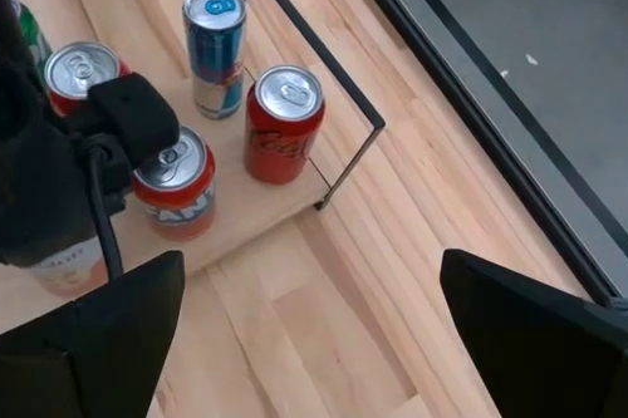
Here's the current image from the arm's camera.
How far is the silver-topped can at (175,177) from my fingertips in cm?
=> 20.2
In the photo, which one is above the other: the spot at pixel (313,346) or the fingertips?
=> The fingertips.
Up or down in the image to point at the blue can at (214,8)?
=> up
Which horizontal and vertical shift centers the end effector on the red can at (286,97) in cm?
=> left by 0.6, up by 1.4
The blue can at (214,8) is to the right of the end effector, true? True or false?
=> False.
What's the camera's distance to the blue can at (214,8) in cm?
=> 33.6
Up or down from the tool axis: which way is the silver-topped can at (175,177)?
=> down
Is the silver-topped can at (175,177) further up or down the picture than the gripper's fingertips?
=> Up.
